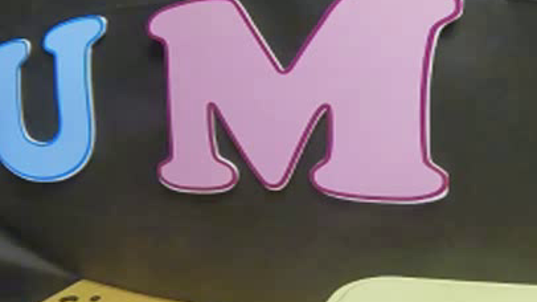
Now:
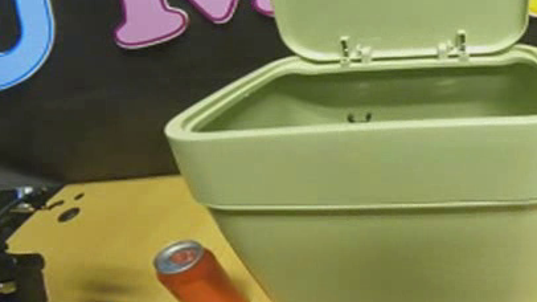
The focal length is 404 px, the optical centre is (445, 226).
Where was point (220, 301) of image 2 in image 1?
out of view
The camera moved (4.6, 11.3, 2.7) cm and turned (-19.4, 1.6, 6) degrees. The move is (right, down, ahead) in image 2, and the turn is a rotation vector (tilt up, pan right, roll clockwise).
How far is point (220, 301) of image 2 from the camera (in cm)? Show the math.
Match in image 1: out of view, so can't triangulate
Estimated depth: about 33.7 cm
